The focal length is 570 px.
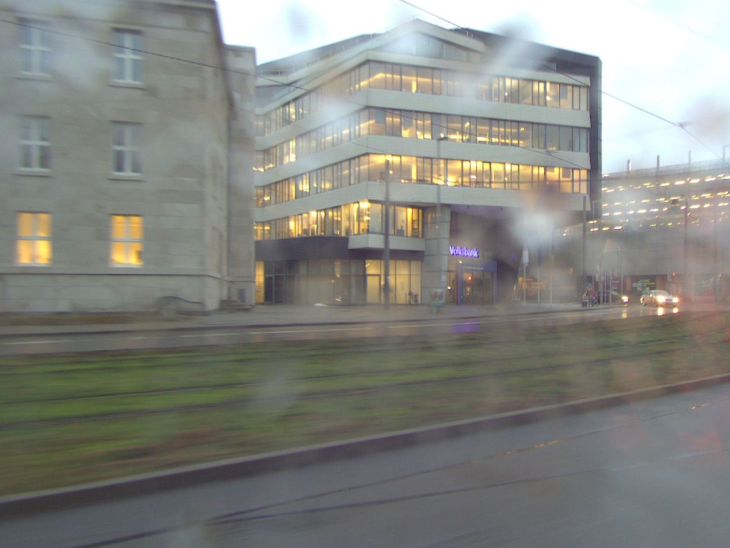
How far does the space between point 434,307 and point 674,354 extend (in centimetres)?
1821

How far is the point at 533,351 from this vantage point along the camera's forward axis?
11.5 m

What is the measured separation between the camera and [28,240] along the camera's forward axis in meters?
22.7

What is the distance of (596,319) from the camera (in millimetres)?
23137

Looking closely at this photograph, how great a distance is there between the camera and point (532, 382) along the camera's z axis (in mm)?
7680

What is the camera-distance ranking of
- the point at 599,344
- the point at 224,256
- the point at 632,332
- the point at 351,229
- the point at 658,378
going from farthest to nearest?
the point at 351,229 > the point at 224,256 > the point at 632,332 > the point at 599,344 > the point at 658,378

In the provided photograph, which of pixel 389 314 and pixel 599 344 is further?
pixel 389 314

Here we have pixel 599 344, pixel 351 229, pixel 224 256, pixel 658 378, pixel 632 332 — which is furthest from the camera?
pixel 351 229

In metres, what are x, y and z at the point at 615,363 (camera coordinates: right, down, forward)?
(4.30, 1.47, 9.49)

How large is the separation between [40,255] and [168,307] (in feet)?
27.0

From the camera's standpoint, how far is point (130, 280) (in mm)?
23217

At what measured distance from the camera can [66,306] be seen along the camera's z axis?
22797mm

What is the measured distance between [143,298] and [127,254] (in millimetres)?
1882

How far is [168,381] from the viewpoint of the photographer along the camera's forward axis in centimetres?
809

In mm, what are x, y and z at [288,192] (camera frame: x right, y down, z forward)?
(-8177, -8438, 62497)

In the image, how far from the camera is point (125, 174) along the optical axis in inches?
916

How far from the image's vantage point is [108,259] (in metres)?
23.3

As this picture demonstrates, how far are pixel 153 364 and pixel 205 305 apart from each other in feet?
47.6

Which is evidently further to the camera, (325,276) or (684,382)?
(325,276)

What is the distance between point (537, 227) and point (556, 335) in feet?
84.0

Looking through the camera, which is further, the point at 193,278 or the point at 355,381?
the point at 193,278

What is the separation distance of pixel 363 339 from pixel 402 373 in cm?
607

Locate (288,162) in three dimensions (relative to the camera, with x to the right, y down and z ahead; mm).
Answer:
(-7406, -10520, 57102)
